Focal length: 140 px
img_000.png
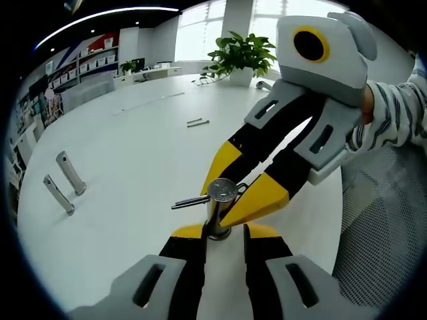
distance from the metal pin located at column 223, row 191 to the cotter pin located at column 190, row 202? I'd say 22mm.
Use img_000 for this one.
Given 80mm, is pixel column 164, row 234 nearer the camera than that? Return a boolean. False
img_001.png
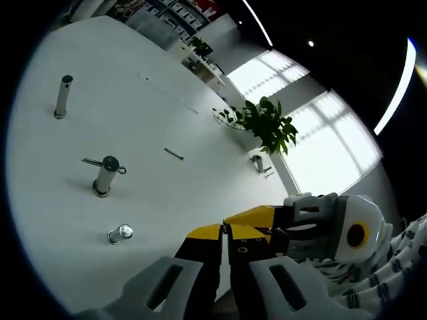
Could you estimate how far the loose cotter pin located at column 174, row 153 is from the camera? Approximately 301mm.
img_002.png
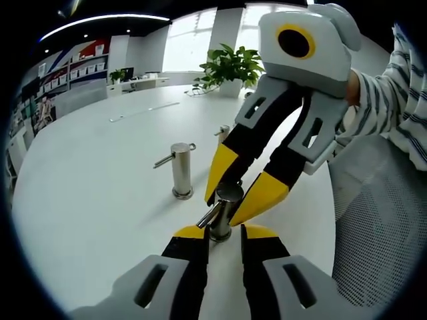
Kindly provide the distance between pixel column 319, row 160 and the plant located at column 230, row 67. Somewhere around 817mm.
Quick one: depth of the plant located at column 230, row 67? That's 681mm.
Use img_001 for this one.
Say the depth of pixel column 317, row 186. Pixel column 317, row 186 sits about 1986mm away.
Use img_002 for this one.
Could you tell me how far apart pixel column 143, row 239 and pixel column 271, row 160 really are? Close to 136mm.
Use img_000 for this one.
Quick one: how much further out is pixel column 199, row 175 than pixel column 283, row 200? I'd say 108mm.
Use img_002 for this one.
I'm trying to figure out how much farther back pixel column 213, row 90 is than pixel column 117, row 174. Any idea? About 739mm.
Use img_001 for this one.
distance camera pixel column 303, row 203 Estimated at 123mm.
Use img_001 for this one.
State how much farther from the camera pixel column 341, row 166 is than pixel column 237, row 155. By about 1085mm.
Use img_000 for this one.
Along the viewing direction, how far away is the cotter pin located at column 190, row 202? The camera is 87mm from the cotter pin located at column 190, row 202.
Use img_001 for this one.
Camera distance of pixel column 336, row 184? I'd say 1794mm.
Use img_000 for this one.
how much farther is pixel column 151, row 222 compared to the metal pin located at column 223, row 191 Approximately 35mm.
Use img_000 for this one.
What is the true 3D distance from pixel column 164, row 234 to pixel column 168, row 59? 4723mm
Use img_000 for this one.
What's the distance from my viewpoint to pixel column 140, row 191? 149mm from the camera.
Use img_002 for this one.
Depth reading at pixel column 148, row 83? Approximately 2622mm.
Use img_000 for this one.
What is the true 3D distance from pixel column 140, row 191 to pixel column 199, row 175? Roughly 79mm.
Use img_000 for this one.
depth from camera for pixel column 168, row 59 Around 3203mm.
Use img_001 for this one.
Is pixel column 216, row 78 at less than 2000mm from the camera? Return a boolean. False
